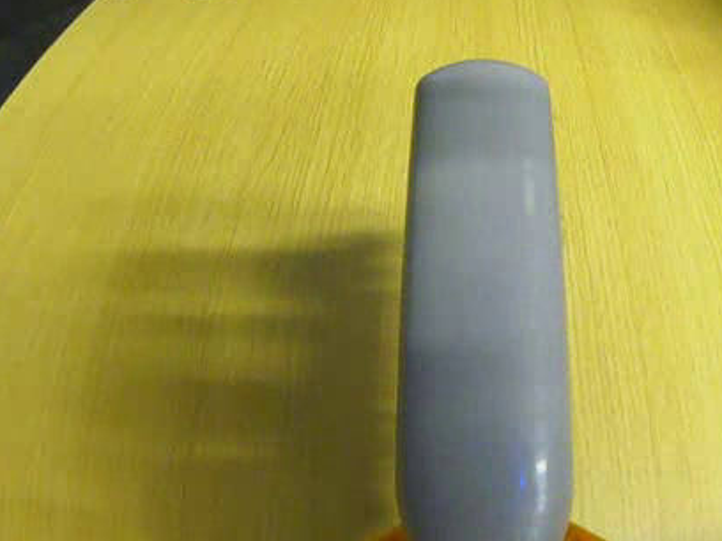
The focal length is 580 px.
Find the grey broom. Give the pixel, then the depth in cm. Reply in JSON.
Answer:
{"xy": [482, 312], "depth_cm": 8.8}

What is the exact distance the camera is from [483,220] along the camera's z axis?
93mm

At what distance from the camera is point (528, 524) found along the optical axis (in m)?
0.077

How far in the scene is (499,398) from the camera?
0.082 m

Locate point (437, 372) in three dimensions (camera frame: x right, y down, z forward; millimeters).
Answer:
(12, 18, 87)

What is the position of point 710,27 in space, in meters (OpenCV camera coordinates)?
(0.183, -0.155, 0.240)

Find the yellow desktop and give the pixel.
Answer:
(101,365)

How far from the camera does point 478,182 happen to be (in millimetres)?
96

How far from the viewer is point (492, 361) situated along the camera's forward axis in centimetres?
8.4

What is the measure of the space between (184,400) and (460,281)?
113mm

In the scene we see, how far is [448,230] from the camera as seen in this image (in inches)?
3.69

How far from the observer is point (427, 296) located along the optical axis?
91 millimetres

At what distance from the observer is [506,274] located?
0.292 feet
